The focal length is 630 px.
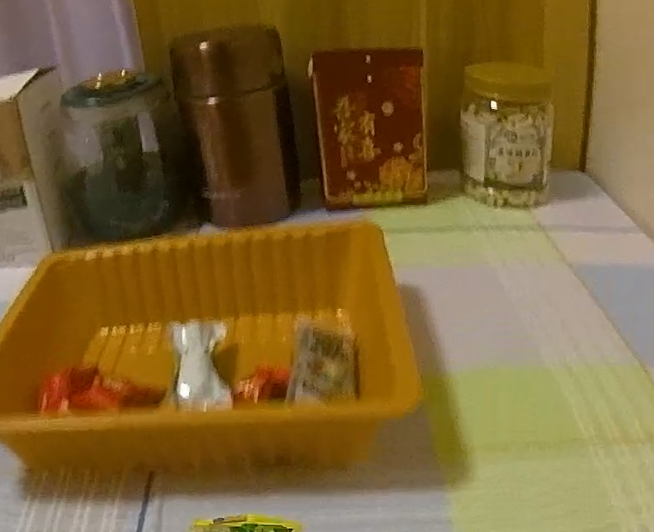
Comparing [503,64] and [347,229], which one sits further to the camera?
[503,64]

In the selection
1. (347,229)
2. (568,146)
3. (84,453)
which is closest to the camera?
(84,453)

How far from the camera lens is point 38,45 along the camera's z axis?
1.398 m

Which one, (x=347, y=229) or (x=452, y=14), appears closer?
(x=347, y=229)

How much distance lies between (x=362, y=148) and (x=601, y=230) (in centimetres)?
25.6

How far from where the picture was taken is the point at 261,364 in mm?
442

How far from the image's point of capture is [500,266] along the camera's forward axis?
55.0 cm

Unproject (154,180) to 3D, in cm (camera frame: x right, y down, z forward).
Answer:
(-16.7, -8.9, 60.8)

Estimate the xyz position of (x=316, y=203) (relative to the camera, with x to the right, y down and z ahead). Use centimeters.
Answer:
(-1.1, -6.7, 67.5)

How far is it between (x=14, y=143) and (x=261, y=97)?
0.774 feet

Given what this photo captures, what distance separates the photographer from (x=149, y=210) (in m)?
0.615

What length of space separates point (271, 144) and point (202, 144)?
67 millimetres

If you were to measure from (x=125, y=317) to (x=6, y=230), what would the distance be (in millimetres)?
201

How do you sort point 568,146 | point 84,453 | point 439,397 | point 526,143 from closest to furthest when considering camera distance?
point 84,453
point 439,397
point 526,143
point 568,146

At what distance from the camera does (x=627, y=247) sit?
1.906 feet

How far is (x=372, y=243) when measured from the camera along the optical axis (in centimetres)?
45.5

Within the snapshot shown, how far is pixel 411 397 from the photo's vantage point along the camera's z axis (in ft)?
1.018

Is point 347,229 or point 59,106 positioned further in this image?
point 59,106

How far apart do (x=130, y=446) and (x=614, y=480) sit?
0.287 meters

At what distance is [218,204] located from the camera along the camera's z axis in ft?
2.071

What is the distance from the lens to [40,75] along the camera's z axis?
583 millimetres

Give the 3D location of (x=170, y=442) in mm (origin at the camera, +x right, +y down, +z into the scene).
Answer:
(-87, 96, 331)

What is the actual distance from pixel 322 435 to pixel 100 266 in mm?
251
